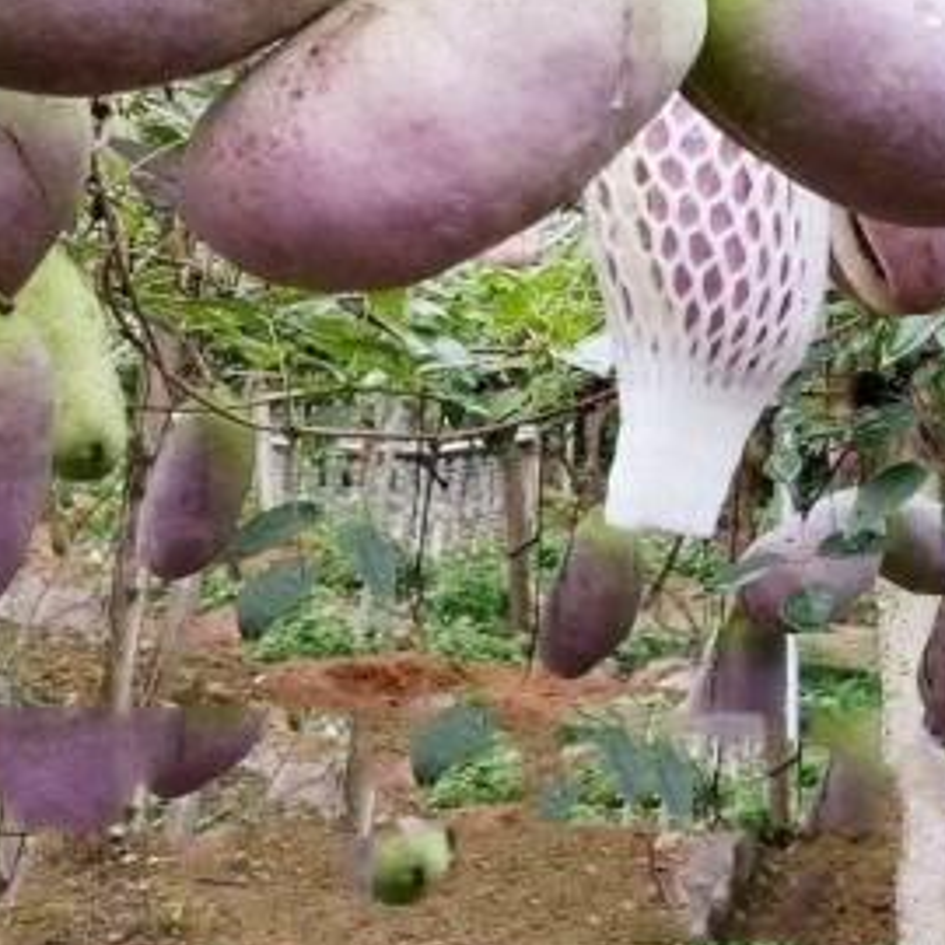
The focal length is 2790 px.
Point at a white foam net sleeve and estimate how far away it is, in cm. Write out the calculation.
Position in the image: (698, 309)
Edge pixels: (680, 533), (715, 127)
Span in the image = √((715 - 680)² + (533 - 127)²) = 408 px
Actual span ≈ 11.6 cm
Depth = focal length · actual span / span in the image = 2790 · 11.6 / 408 = 79.3 cm
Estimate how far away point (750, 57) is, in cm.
65.5
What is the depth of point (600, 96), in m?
0.636
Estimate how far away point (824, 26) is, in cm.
65.3
